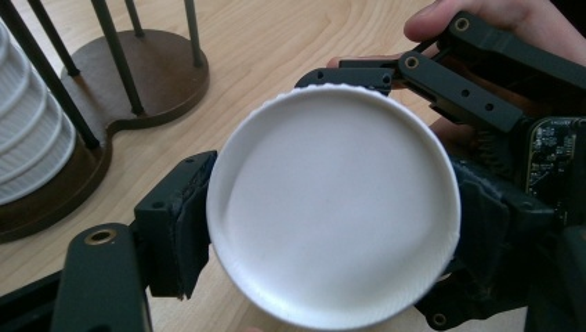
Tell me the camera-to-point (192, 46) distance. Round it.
23 cm

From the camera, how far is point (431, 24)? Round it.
11 cm

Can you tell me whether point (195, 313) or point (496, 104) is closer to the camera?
point (496, 104)

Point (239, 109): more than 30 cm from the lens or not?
no

